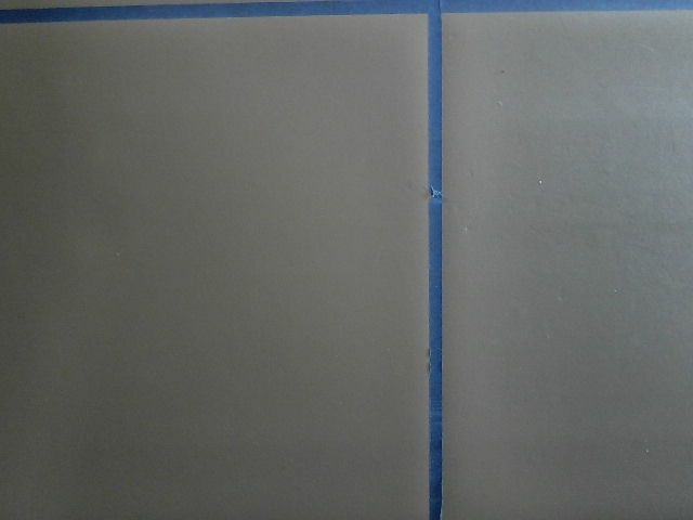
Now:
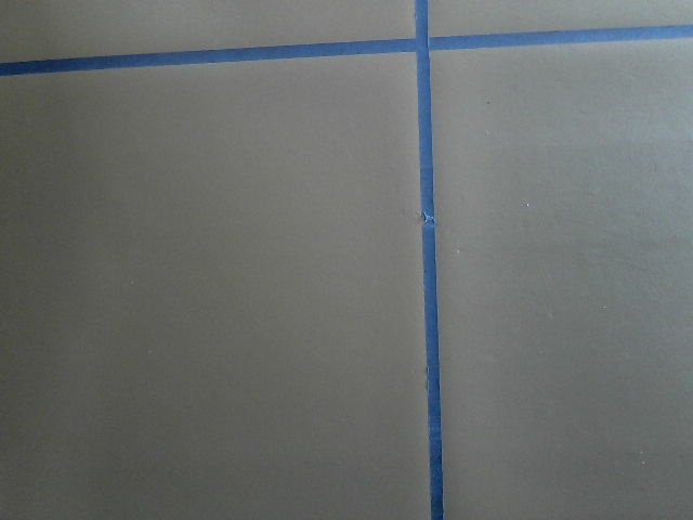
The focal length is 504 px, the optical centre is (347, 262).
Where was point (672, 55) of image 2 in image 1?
out of view
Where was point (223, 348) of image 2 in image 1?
[215, 326]
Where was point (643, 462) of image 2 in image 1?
[647, 450]
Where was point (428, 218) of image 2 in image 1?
[435, 193]
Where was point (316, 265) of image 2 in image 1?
[315, 241]
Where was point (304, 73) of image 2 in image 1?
[307, 32]
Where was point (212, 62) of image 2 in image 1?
[207, 17]
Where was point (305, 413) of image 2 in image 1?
[301, 395]
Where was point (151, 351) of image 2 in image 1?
[137, 328]
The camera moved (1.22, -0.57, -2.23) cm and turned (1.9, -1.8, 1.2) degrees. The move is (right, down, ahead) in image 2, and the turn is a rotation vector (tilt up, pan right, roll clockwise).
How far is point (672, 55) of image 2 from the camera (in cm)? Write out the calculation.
In image 1: out of view, so can't triangulate
Depth ≈ 38.0 cm
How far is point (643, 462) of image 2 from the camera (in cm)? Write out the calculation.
In image 1: (647, 450)
Lens distortion: small
Corrected for the turn = (647, 450) rotated by (-1.9, 1.8, -1.2) degrees = (677, 467)
Parallax in x = 677 - 643 = 34 px
Pixels from centre = 677 - 347 = 330 px
Depth = (focal length * move right - pixels from centre * move ahead) / parallax = (504 * 1.22 - 330 * (-2.23)) / 34 = (614.88 - (-735.9)) / 34 = 1350.78 / 34 = 39.7 cm
